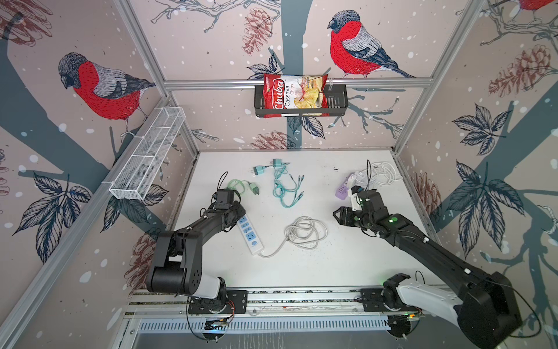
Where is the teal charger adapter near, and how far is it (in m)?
(258, 170), 1.117 m
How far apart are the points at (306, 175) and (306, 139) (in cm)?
24.6
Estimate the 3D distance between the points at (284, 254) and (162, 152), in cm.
61.9
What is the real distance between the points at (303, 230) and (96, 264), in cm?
70.4
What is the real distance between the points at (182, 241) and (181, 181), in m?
0.750
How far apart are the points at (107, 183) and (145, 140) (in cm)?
21.7
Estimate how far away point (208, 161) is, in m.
1.234
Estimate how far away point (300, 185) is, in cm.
108.4
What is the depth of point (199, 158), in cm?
123.0
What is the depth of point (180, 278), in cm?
43.5
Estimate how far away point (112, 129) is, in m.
0.707
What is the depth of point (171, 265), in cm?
45.2
